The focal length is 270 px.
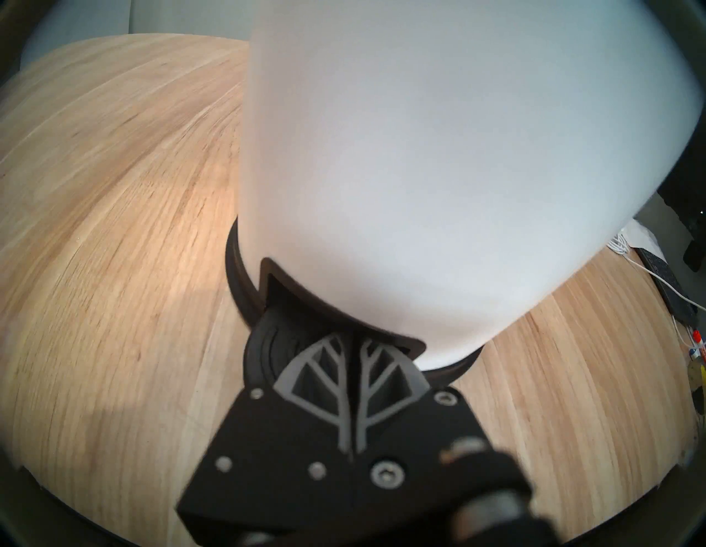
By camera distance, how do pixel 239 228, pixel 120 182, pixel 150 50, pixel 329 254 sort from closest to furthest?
pixel 329 254 < pixel 239 228 < pixel 120 182 < pixel 150 50

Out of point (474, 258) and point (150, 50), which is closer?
point (474, 258)

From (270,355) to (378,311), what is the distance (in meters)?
0.043

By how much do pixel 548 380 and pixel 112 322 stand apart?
0.847 ft

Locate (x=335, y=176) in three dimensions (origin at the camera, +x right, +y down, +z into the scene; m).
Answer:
(-0.003, -0.023, 0.067)

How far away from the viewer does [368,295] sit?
0.087 metres

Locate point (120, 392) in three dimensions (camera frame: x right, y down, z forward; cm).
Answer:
(-9.4, 5.2, 9.3)

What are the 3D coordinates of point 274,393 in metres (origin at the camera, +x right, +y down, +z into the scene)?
(-0.021, 0.035, 0.072)

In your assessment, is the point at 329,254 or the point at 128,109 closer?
the point at 329,254

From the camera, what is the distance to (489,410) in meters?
0.137

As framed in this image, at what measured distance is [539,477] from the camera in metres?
0.116

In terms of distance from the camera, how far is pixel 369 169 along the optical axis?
0.063m

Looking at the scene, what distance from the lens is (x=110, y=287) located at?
0.391ft

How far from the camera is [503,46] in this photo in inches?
1.58

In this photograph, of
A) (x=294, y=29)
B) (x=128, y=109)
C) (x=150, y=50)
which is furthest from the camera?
(x=150, y=50)

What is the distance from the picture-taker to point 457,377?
14.0 centimetres

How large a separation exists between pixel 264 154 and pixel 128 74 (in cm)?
42.9

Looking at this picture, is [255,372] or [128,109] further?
[128,109]

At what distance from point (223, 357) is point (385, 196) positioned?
0.103 meters

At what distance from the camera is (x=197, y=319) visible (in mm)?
125

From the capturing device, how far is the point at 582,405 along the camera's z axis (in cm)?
15.6

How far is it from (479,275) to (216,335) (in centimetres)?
11.5

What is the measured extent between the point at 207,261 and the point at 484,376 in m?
0.176
